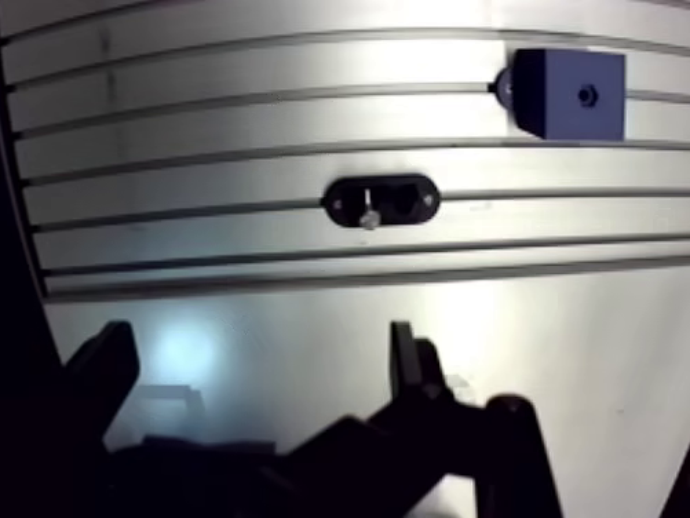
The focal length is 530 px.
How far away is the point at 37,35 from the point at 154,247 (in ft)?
0.816

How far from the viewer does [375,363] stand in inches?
20.91

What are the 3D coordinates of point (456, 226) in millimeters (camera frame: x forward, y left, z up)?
(491, -105, 31)

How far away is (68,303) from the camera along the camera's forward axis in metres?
0.503

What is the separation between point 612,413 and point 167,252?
1.778 feet

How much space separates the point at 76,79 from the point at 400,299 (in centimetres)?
38.0

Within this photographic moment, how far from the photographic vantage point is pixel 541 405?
55.7 centimetres

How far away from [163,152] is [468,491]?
0.525m

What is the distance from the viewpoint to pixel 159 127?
0.454 meters

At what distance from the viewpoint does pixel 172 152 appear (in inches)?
18.20

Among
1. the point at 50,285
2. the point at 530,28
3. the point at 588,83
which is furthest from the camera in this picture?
the point at 50,285

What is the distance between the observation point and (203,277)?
50.9 centimetres

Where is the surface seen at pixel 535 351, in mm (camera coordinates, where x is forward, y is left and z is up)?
(530, -202, -98)

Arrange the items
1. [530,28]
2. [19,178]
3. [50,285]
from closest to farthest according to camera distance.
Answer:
[530,28] < [19,178] < [50,285]

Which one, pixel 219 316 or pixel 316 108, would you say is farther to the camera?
pixel 219 316

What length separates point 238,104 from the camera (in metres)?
0.453

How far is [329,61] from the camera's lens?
436mm

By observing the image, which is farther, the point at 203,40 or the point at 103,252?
the point at 103,252

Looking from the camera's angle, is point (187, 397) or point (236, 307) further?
point (187, 397)

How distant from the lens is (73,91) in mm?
437

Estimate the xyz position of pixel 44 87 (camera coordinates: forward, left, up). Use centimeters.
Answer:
(43.4, 29.2, 16.8)

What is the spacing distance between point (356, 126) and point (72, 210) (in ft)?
0.961
